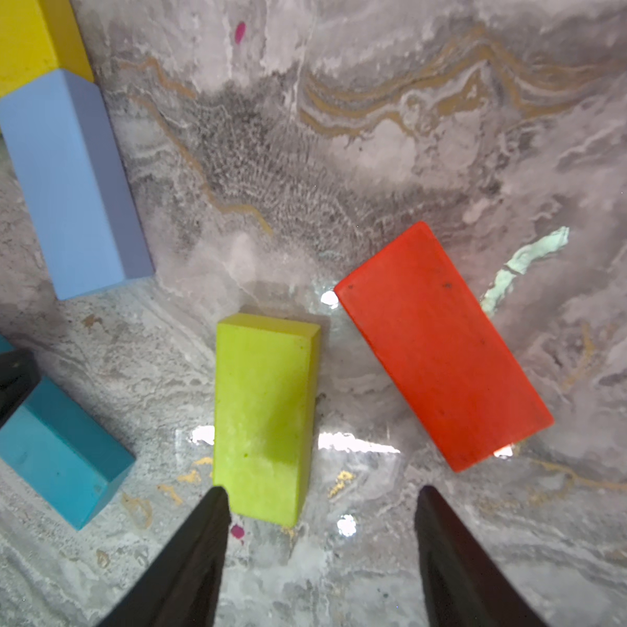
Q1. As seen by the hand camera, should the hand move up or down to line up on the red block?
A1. up

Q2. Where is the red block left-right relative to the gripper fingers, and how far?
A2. 32 millimeters to the right

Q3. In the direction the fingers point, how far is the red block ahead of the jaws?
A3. 17 millimeters

